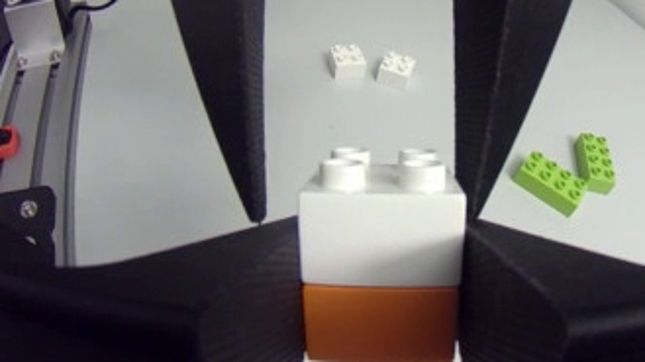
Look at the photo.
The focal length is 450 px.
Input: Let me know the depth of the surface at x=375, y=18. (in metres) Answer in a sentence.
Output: Relative to the camera, the surface at x=375, y=18 sits at a depth of 0.525 m.
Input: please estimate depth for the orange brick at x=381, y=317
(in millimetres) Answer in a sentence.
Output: The range from the camera to the orange brick at x=381, y=317 is 86 mm.
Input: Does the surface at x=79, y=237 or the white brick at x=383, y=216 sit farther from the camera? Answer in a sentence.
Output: When the surface at x=79, y=237 and the white brick at x=383, y=216 are compared by camera distance, the farther is the surface at x=79, y=237.
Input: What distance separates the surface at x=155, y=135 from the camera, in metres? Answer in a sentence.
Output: The surface at x=155, y=135 lies at roughly 0.376 m from the camera.
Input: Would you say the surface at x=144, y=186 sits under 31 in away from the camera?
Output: Yes
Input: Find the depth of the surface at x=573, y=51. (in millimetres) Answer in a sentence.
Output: The estimated depth of the surface at x=573, y=51 from the camera is 529 mm.
